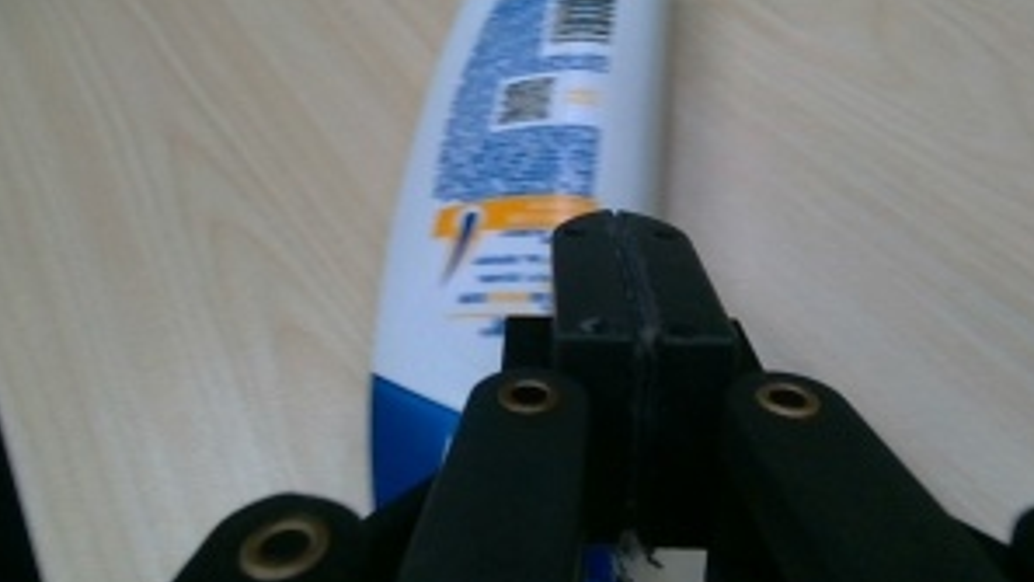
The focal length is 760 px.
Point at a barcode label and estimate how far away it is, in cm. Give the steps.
Location: (583, 19)
Edges: (557, 3), (616, 8)
Apparent span = √((616 - 557)² + (8 - 3)²) = 59 px
Actual span ≈ 1.4 cm
Distance from the camera = focal length · actual span / apparent span = 760 · 1.4 / 59 = 18.0 cm
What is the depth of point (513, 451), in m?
0.06
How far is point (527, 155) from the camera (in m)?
0.16
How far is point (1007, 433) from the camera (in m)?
0.15
